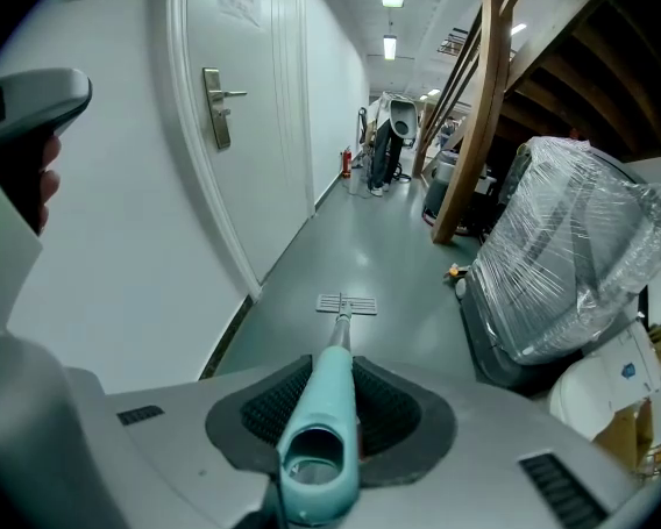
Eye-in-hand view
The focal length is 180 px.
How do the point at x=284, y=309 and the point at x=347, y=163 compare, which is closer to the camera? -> The point at x=284, y=309
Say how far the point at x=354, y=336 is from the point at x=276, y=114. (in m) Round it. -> Approximately 1.6 metres
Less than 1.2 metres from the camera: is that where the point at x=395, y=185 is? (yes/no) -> No
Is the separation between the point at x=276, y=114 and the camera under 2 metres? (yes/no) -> Yes
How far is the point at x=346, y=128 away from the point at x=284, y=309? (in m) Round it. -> Approximately 3.3 metres
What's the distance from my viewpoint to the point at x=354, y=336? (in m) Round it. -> Approximately 1.0 metres
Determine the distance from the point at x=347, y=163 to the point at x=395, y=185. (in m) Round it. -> Approximately 0.9 metres
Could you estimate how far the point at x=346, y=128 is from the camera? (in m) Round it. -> Approximately 2.8 metres
